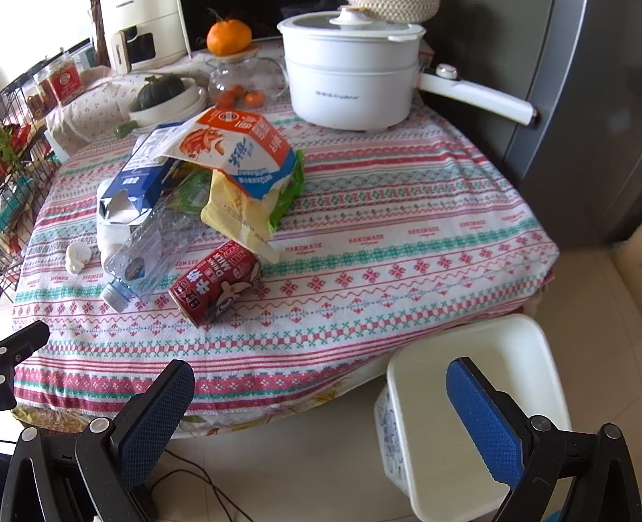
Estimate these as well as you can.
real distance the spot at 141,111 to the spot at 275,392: 56.3 cm
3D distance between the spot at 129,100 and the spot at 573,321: 129.1 cm
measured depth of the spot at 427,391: 34.5 cm
